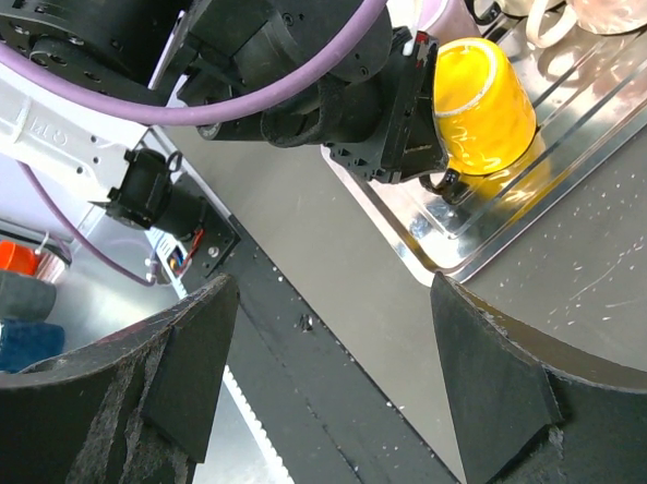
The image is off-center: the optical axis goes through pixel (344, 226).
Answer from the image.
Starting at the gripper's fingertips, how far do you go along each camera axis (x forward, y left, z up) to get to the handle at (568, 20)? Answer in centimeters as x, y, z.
(22.4, -20.2, 20.2)
